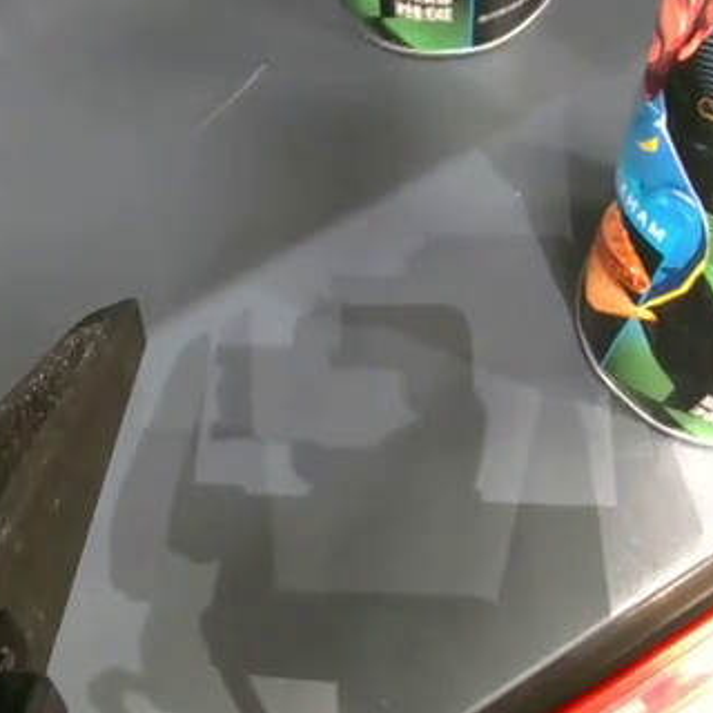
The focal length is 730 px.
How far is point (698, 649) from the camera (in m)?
0.159
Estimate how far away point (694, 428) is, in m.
0.168
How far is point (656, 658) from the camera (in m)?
0.159
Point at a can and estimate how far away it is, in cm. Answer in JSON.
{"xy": [440, 10], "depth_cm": 21.0}
